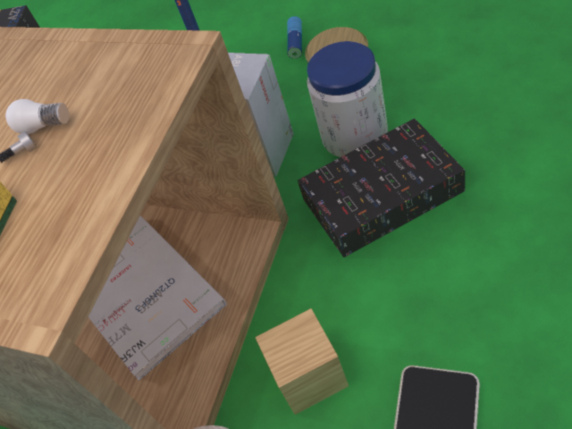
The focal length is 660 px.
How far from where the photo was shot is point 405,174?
722 millimetres

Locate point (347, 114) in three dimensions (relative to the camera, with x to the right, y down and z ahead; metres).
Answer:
(0.068, -0.111, 0.739)

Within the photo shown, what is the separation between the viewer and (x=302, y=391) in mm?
600

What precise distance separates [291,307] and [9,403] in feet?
0.929

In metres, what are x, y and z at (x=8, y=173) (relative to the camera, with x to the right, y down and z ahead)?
(-0.214, -0.031, 0.511)

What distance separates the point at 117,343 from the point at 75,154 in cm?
25.2

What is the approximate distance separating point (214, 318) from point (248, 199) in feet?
0.443

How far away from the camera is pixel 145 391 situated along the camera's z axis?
65.8cm

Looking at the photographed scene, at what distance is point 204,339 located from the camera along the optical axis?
679mm

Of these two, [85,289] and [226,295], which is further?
[226,295]

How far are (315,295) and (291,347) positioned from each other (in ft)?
0.371

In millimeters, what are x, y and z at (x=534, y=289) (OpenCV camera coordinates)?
(244, 73, 651)

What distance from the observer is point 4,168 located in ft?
1.693

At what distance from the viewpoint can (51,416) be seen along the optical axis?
56.3cm

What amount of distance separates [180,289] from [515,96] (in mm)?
461

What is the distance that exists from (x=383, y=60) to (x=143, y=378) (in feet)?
1.701

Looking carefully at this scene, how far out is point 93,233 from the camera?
1.491 feet

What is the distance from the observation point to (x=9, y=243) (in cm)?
46.6

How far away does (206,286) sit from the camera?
2.305 feet

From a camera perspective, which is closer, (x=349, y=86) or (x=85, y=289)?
(x=85, y=289)
